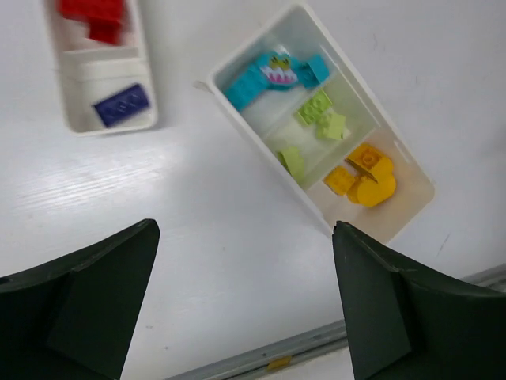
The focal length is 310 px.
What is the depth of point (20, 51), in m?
0.368
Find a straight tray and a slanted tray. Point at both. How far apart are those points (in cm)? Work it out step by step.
Straight tray: pixel (99, 68), depth ≈ 38.2 cm
Slanted tray: pixel (404, 207), depth ≈ 41.7 cm
Difference in the image plane ≈ 43.1 cm
Depth difference = 41.7 - 38.2 = 3.5 cm
Distance = √(difference in the image plane² + depth difference²) = √(43.1² + 3.5²) = 43.2 cm
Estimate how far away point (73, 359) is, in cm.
8.6
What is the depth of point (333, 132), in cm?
40.5
